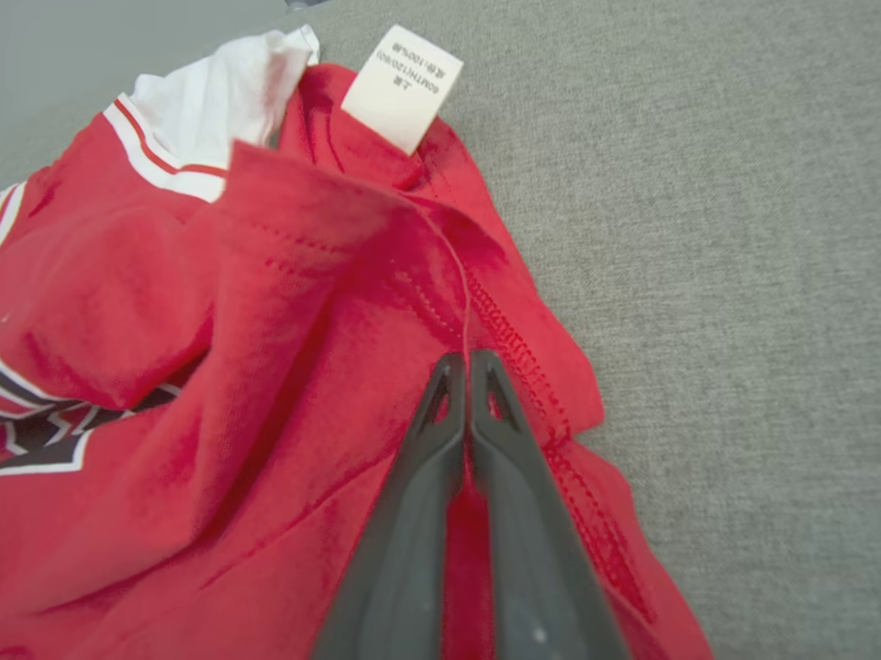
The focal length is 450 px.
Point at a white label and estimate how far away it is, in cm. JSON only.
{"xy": [404, 87], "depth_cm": 13.9}
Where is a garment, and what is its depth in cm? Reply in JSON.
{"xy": [184, 322], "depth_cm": 12.6}
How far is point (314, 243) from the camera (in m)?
0.101
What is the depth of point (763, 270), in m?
0.119
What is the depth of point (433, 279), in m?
0.116
